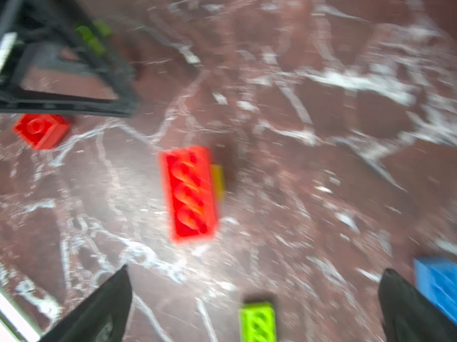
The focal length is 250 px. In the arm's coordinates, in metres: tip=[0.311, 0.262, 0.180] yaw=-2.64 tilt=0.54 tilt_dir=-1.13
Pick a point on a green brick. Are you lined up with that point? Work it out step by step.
Green brick: at (258, 339)
Spot straight below the gripper: (249, 202)
Offset right in the picture ≈ 0.011 m
Offset up in the picture ≈ -0.126 m
Picture right, in the arm's axes = (cos(yaw), sin(yaw)) = (cos(-2.64), sin(-2.64)) = (-0.877, -0.481)
Picture up, in the arm's axes = (-sin(yaw), cos(yaw)) = (0.481, -0.877)
Move = offset right · picture right + offset up · picture up = 0.011 · (-0.877, -0.481) + (-0.126) · (0.481, -0.877) = (-0.070, 0.105) m
New position = tip + move = (0.311, 0.262) + (-0.070, 0.105) = (0.241, 0.367) m
Distance to move = √((-0.070)² + 0.105²) = 0.126 m
Lined up (within 0.02 m)? 0.126 ≥ 0.02, so no
